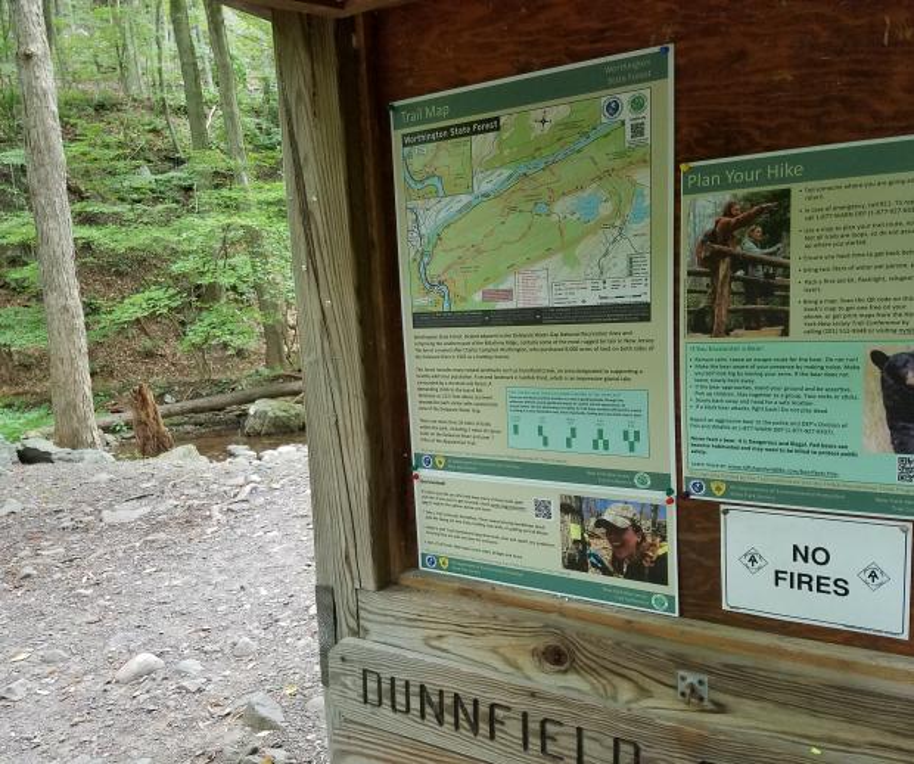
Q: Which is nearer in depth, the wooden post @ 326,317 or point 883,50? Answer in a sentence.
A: Between the wooden post @ 326,317 and point 883,50, the one more in the foreground is point 883,50.
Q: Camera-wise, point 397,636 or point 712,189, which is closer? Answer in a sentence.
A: Of point 397,636 and point 712,189, the camera is closer to point 712,189.
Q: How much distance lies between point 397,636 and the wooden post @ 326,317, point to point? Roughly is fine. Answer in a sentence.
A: In the real scene, point 397,636 and the wooden post @ 326,317 are separated by 0.6 meters, point to point.
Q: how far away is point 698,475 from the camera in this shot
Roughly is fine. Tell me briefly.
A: Looking through the camera, point 698,475 is about 1.7 meters away.
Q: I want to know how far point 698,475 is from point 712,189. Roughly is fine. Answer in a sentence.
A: Measured in 3D, the distance from point 698,475 to point 712,189 is 0.5 meters.
